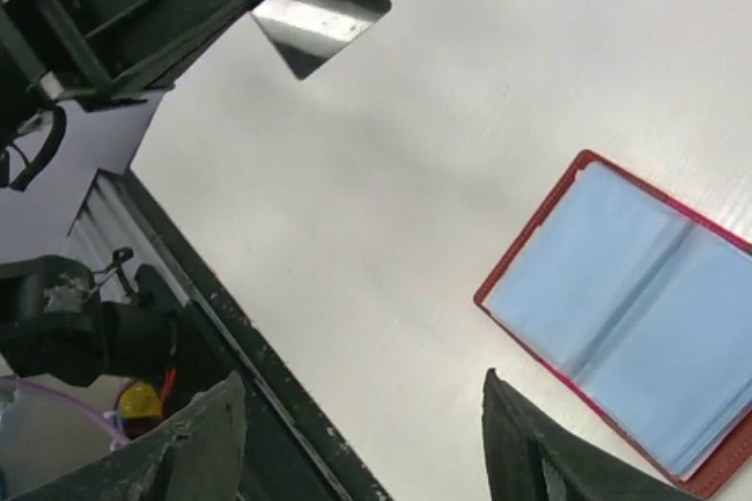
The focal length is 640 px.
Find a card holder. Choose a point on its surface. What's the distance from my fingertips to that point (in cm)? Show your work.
Where the fingertips would meet: at (362, 395), depth ~ 14.9 cm
Card holder: at (686, 335), depth ~ 28.5 cm
Ahead = object depth - fingertip depth = 28.5 - 14.9 = 13.6 cm
Right of the fingertips ~ 13.9 cm
Down from the fingertips ~ -0.8 cm
Distance = sqrt(ahead**2 + right**2 + down**2) = sqrt(13.6**2 + 13.9**2 + (-0.8)**2) = 19.5 cm
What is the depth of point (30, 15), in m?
0.267
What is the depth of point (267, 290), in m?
0.499
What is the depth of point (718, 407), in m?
0.270
